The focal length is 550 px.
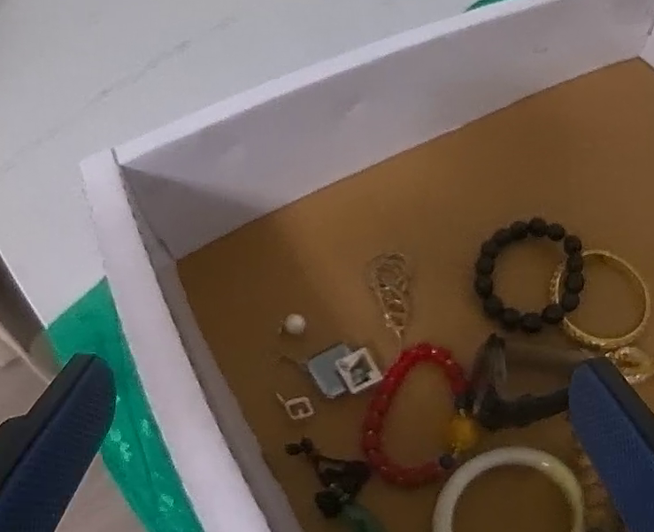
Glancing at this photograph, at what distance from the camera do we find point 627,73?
397mm

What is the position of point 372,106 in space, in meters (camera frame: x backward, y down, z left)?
(-0.320, -0.096, -0.027)

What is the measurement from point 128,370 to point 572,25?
0.38 metres

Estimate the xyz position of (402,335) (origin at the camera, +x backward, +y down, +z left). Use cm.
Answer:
(-30.0, 3.9, -4.1)

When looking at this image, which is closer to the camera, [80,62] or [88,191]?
[88,191]

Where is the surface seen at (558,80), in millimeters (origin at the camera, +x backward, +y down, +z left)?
(-388, -145, -185)

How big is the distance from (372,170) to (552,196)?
12.3 centimetres

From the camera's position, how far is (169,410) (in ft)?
0.63

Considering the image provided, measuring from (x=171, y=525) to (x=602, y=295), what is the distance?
275 mm

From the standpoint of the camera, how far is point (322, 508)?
0.25 meters

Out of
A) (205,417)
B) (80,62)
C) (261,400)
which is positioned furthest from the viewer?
(80,62)

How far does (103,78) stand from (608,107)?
463mm

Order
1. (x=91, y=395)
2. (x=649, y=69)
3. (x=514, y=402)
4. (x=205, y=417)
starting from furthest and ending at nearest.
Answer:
(x=649, y=69), (x=514, y=402), (x=205, y=417), (x=91, y=395)

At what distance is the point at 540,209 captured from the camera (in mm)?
335

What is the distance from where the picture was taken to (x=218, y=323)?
12.32 inches

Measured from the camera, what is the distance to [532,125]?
1.222ft

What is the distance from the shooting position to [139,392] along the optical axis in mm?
295

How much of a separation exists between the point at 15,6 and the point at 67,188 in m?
0.41

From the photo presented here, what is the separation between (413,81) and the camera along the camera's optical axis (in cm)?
32.1

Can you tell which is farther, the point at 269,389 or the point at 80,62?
the point at 80,62

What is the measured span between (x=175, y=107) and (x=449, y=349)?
1.018ft

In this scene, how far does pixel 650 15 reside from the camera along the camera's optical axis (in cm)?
36.7
